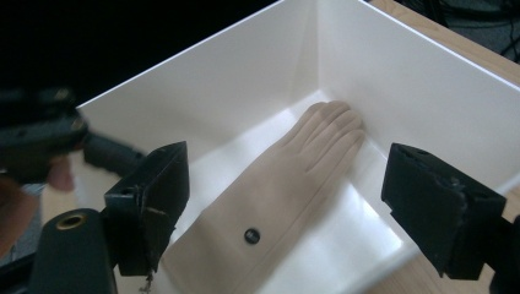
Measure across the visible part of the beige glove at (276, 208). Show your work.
True size ~ 8.1 cm
Endpoints: (241, 176), (302, 232)
Size in pixels = sqrt((302 - 241)**2 + (232 - 176)**2) = 83 px
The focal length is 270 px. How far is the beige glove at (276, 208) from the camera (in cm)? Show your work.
Depth = focal length * true size / size in pixels = 270 * 8.1 / 83 = 26.3 cm
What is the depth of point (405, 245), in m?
0.237
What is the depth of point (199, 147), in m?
0.312
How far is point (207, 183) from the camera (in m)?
0.307
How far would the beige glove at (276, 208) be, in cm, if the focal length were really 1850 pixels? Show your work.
Depth = focal length * true size / size in pixels = 1850 * 8.1 / 83 = 180.5 cm
